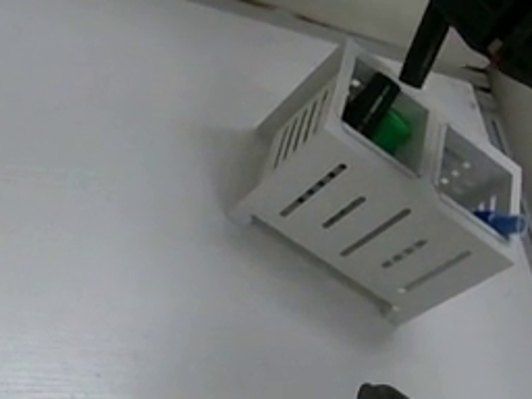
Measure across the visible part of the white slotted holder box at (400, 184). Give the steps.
Real span ≈ 22.8 cm
Edge pixels: (280, 106), (515, 259)
Apparent span = √((515 - 280)² + (259 - 106)²) = 280 px
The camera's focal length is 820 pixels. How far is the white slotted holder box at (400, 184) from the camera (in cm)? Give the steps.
Distance from the camera = focal length × real span / apparent span = 820 × 22.8 / 280 = 66.8 cm
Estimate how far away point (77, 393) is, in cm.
53.2
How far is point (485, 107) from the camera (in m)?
0.97
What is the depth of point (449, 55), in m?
0.94
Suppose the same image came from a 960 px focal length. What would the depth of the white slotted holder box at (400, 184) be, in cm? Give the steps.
Distance from the camera = focal length × real span / apparent span = 960 × 22.8 / 280 = 78.2 cm
